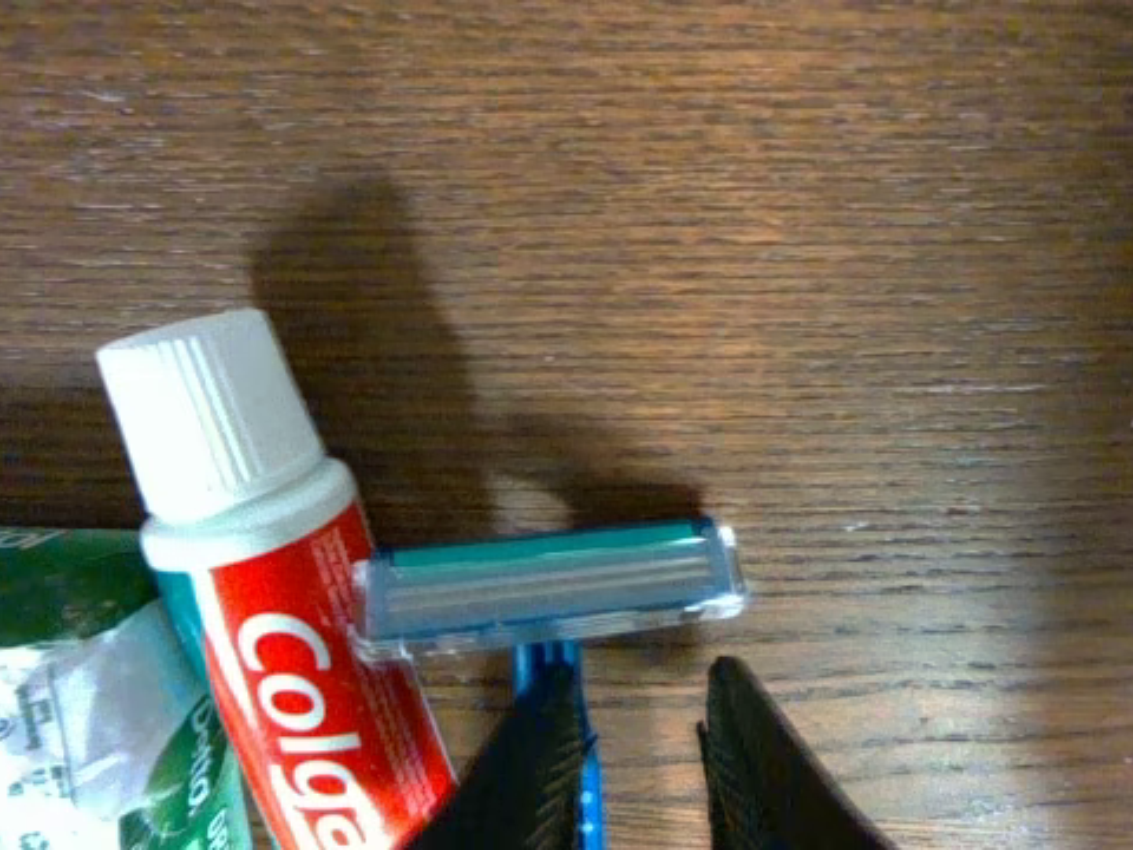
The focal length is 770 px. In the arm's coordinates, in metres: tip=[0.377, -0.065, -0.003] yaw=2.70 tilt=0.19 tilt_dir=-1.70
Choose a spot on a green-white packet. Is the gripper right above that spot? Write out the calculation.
Green-white packet: pixel (60, 730)
Where the gripper would land: (648, 659)
Error right in the picture ~ -0.059 m
Error up in the picture ~ 0.006 m, after correcting for the viewing angle (in raw pixels, the point is below the landing spot)
Picture right, in the arm's axes = (cos(yaw), sin(yaw)) = (cos(2.70), sin(2.70)) = (-0.904, 0.427)
Picture up, in the arm's axes = (-sin(yaw), cos(yaw)) = (-0.427, -0.904)
Move = error right * picture right + error up * picture up = -0.059 * (-0.904, 0.427) + 0.006 * (-0.427, -0.904) = (0.051, -0.031) m
New position = tip + move = (0.377, -0.065) + (0.051, -0.031) = (0.428, -0.096) m
Distance to move = sqrt(0.051**2 + (-0.031)**2) = 0.060 m
Lined up (within 0.02 m)? 0.060 >= 0.02, so no
